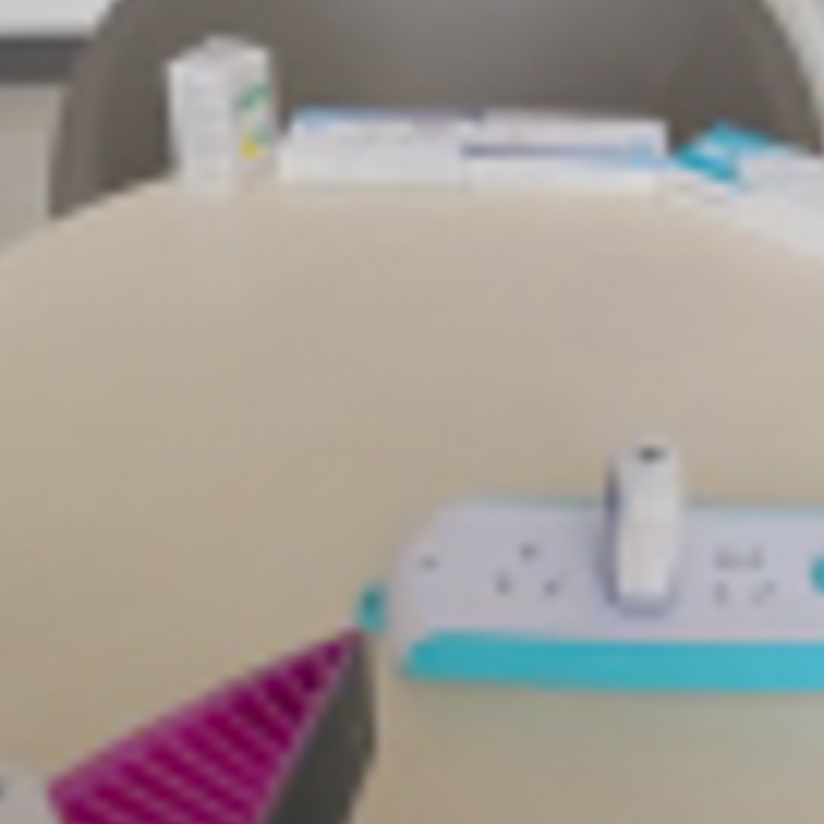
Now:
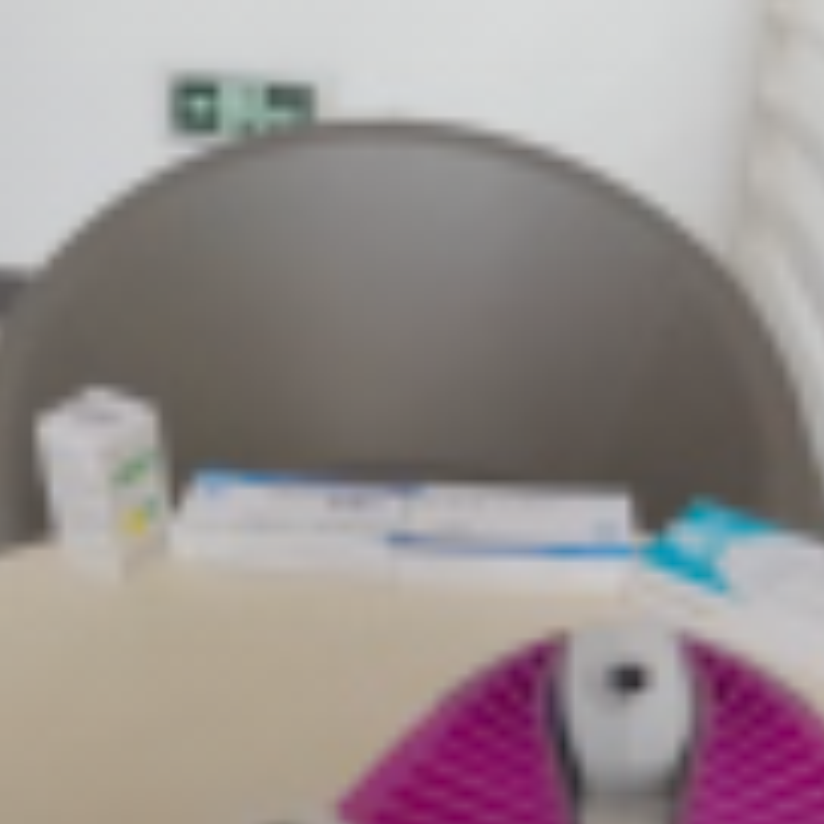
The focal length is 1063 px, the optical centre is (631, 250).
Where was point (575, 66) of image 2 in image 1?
out of view
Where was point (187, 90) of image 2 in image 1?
out of view
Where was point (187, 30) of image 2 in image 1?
out of view
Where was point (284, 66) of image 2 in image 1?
out of view
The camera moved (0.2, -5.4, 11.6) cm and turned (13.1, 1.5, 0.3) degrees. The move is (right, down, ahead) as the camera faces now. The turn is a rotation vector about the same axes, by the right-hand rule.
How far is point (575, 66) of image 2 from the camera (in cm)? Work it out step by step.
In image 1: out of view, so can't triangulate
Depth by eye: about 224.3 cm
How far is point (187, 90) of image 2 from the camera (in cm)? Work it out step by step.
In image 1: out of view, so can't triangulate
Depth by eye: about 223.3 cm
